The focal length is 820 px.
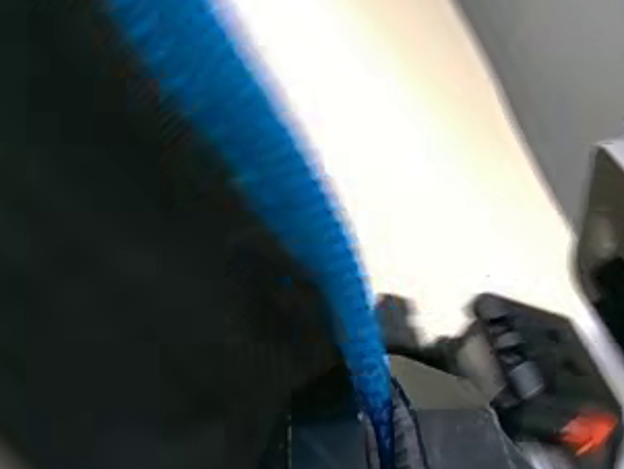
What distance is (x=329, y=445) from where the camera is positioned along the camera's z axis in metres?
0.07

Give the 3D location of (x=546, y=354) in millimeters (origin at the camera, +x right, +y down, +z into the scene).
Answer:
(54, 28, 188)

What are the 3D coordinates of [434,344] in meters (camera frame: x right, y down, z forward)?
(0.031, 0.027, 0.203)

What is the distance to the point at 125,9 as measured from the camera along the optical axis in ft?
0.24

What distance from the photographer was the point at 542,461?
17.5 cm

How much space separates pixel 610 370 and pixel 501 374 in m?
0.03

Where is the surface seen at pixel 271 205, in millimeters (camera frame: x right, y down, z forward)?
(-4, -3, 79)

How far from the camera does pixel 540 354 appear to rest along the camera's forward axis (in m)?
0.19

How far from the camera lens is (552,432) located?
0.574ft

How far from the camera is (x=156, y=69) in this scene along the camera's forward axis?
7.4cm

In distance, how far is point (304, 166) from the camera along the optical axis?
0.08m

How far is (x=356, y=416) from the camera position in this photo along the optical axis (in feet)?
0.24

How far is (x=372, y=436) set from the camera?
0.07m
